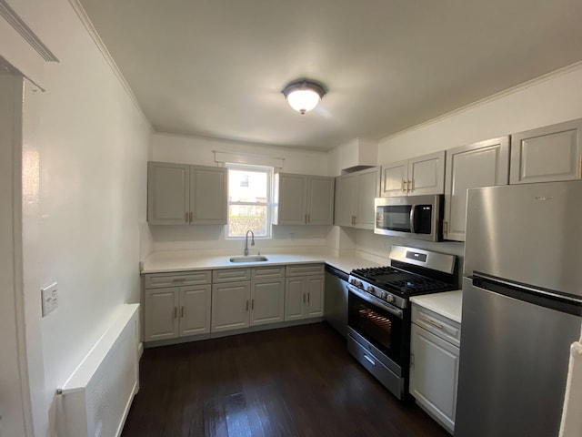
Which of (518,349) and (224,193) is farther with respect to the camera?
(224,193)

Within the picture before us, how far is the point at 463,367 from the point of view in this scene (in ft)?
4.99

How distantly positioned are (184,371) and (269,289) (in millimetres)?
1197

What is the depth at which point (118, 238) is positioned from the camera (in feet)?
6.18

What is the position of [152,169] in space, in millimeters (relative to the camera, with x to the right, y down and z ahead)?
(-1632, -573, 2891)

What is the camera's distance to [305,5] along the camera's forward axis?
46.3 inches

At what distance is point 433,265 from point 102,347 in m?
2.69

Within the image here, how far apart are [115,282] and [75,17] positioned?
1597 millimetres

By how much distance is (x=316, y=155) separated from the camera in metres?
4.01

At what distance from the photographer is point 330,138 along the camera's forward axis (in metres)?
3.30

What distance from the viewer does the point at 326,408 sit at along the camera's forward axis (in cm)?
193

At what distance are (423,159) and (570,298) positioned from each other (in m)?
1.50

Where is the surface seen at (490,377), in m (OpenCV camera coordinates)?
(1.12, 0.89, 1.38)

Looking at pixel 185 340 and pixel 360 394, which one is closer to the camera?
pixel 360 394

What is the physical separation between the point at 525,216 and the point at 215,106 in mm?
2441

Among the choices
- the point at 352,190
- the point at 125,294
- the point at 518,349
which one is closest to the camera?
the point at 518,349

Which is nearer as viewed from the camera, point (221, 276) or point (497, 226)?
point (497, 226)

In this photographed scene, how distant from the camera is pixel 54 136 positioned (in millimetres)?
1057

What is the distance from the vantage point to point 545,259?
46.0 inches

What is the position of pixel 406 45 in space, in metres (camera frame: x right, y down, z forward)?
(0.67, -1.01, 1.44)

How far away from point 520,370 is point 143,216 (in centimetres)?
326

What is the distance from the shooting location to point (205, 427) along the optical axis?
68.4 inches

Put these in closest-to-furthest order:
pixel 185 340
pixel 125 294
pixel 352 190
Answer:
1. pixel 125 294
2. pixel 185 340
3. pixel 352 190
